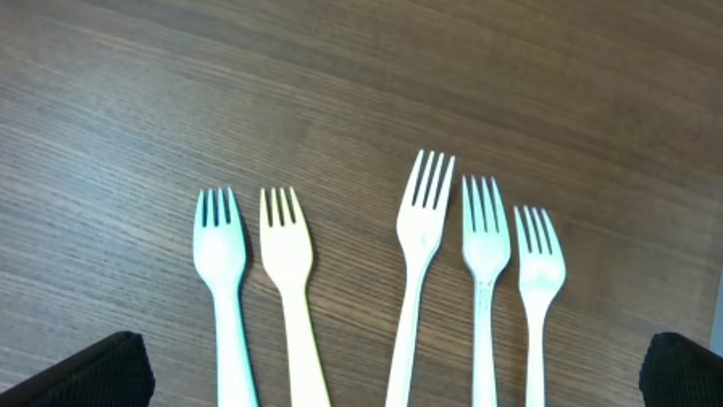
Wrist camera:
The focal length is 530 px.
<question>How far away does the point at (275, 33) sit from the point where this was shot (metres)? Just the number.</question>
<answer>0.320</answer>
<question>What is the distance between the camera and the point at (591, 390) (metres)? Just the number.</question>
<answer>0.291</answer>
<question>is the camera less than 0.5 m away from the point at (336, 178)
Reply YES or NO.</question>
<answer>YES</answer>
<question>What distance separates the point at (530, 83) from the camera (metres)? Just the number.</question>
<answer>0.332</answer>
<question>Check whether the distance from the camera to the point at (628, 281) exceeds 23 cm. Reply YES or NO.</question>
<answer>YES</answer>
